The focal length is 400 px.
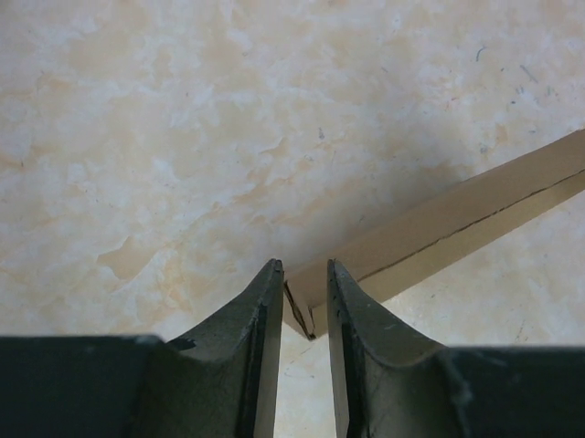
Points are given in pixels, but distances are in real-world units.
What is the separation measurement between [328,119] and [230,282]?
0.163 meters

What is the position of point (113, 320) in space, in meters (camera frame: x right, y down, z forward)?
(-0.132, 0.075, 0.295)

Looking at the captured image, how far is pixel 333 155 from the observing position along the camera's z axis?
1.118ft

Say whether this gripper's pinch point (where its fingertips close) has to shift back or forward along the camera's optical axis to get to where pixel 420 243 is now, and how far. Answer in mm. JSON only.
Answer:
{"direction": "forward", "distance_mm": 48}

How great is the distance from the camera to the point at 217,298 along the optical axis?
1.006 feet

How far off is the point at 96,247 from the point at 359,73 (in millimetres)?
267

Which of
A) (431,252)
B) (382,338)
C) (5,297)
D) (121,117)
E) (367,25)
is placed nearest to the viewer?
(382,338)

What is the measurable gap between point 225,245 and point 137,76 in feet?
0.526

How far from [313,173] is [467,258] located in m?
0.153

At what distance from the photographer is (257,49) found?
350 millimetres

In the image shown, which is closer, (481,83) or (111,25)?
(111,25)

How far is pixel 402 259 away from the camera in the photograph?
0.193 m

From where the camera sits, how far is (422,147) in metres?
0.353

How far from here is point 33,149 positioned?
1.017 ft

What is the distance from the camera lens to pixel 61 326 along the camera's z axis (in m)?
0.289

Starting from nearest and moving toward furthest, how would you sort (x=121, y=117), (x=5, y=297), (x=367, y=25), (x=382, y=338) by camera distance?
1. (x=382, y=338)
2. (x=5, y=297)
3. (x=121, y=117)
4. (x=367, y=25)

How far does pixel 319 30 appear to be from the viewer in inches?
14.25

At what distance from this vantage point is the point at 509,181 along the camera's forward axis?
218 mm

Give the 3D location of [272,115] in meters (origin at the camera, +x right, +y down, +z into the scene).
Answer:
(-0.017, -0.089, 0.341)

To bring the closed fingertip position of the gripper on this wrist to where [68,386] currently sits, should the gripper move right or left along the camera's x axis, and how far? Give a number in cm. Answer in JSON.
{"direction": "left", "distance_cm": 2.2}

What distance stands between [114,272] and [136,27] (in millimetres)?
208

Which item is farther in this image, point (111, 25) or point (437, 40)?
point (437, 40)

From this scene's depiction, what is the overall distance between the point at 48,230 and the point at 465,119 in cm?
36.6

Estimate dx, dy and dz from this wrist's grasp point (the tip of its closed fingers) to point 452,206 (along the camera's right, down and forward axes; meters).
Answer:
(0.083, -0.026, 0.063)

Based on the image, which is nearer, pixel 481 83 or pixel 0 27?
pixel 0 27

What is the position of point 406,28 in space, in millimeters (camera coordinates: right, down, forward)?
(110, -184, 375)

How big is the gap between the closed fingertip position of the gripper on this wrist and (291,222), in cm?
17.7
